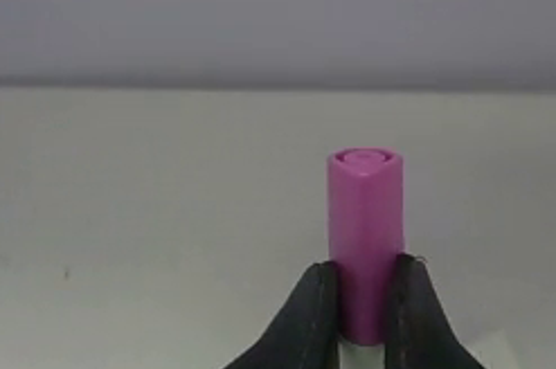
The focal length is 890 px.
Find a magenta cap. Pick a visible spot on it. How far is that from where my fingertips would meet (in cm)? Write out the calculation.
Where the fingertips would meet: pixel (369, 286), depth ≈ 14.9 cm
Magenta cap: pixel (363, 226), depth ≈ 13.6 cm
Ahead = object depth - fingertip depth = 13.6 - 14.9 = -1.3 cm
Right of the fingertips ≈ 0.0 cm
Down from the fingertips ≈ -1.1 cm
Total distance = √(ahead² + right² + down²) = √((-1.3)² + 0.0² + (-1.1)²) = 1.7 cm
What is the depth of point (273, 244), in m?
0.476
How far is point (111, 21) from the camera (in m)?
0.533
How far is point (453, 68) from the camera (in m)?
0.488
